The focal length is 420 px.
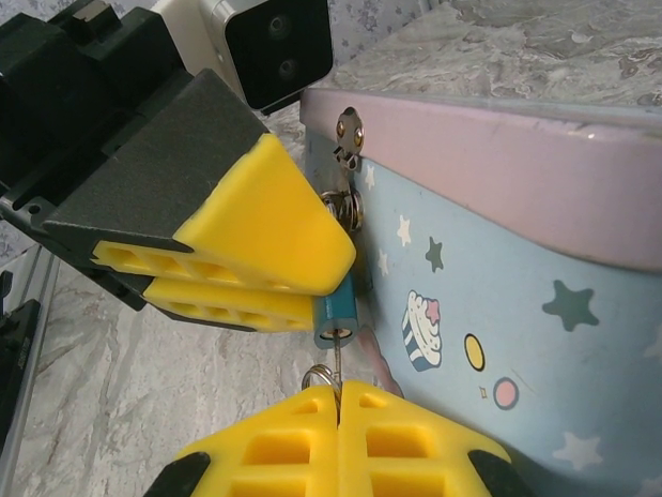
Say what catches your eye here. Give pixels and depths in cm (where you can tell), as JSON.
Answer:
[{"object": "thin key", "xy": [337, 358]}, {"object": "cartoon tin", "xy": [503, 300], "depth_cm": 6.4}]

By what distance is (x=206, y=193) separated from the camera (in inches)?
3.73

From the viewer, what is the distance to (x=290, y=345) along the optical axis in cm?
26.9

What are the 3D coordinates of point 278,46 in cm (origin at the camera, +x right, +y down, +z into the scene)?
(-1.9, -7.4, 15.3)

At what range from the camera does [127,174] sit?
10.0cm

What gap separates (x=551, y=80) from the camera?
1.217 feet

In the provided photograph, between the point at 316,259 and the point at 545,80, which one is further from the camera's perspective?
the point at 545,80

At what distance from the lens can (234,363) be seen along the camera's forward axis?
0.910ft

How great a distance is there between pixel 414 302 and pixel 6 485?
0.342 m

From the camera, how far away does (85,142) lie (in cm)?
11.5

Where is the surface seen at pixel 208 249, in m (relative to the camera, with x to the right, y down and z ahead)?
(-0.027, 0.000, 0.092)

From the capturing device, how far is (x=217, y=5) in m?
0.139

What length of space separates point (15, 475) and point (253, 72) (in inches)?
12.61

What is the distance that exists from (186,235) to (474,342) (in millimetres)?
62

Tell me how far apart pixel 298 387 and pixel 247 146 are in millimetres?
176

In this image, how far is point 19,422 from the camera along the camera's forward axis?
329 mm

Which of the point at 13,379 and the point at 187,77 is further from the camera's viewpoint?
the point at 13,379

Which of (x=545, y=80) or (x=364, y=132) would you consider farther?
(x=545, y=80)
